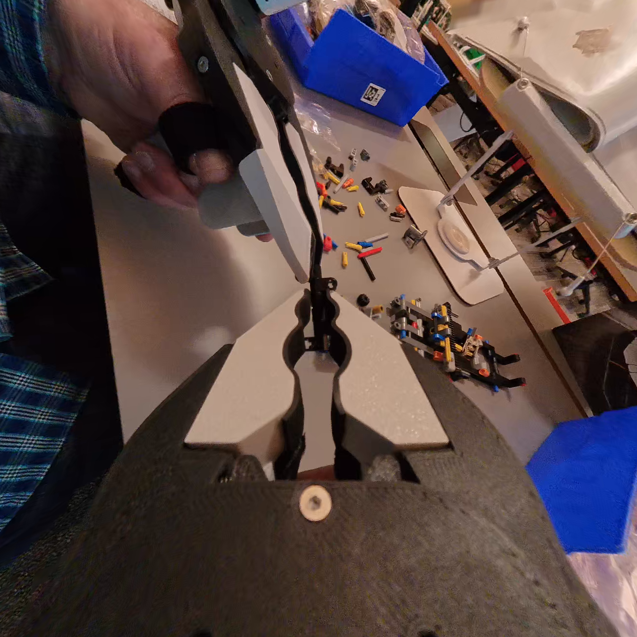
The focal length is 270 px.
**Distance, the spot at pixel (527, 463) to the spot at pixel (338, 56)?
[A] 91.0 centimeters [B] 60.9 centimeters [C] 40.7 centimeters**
[B] 60.9 centimeters

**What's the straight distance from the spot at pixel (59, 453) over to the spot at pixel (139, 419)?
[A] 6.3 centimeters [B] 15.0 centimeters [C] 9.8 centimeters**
[B] 15.0 centimeters

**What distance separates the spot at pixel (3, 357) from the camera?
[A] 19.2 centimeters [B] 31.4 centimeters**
[A] 19.2 centimeters

